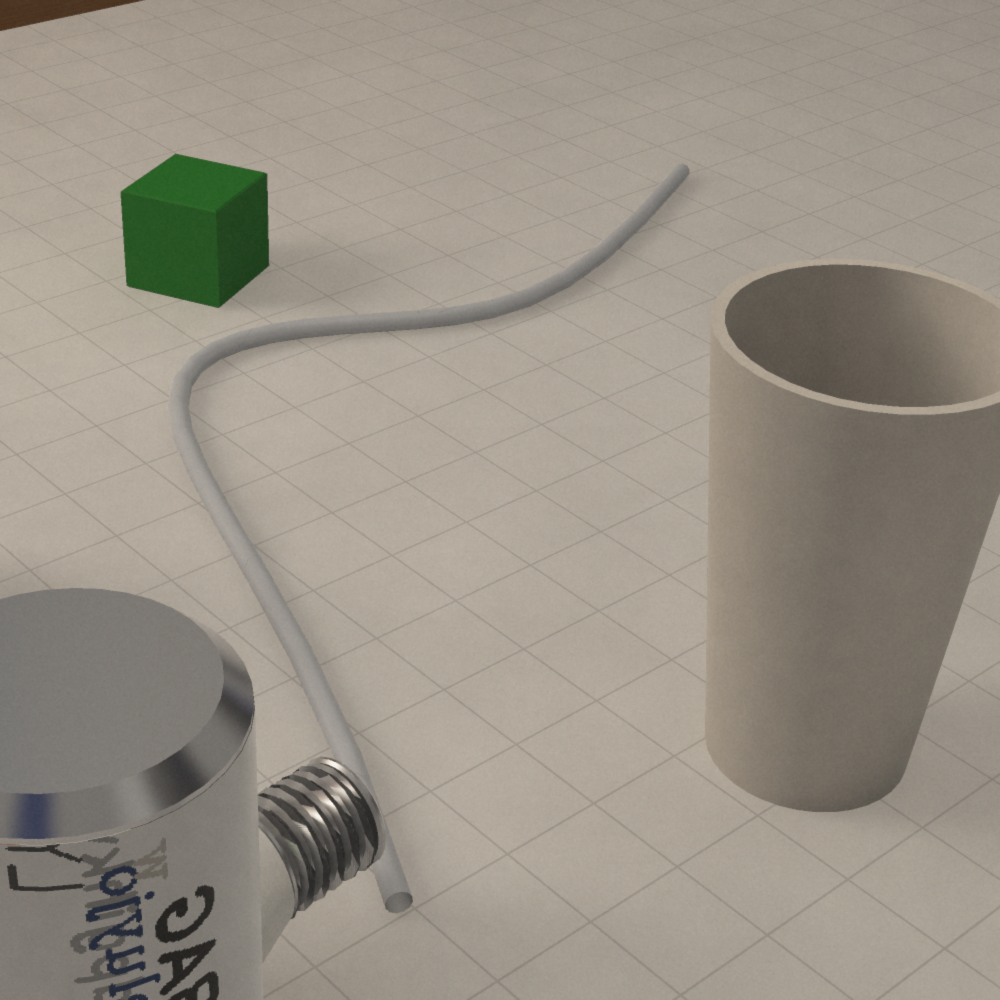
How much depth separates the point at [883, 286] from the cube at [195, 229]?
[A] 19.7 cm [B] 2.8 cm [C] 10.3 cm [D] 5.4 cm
[A] 19.7 cm
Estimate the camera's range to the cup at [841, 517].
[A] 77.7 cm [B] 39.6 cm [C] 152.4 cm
[B] 39.6 cm
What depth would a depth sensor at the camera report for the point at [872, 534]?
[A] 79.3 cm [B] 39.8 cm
[B] 39.8 cm
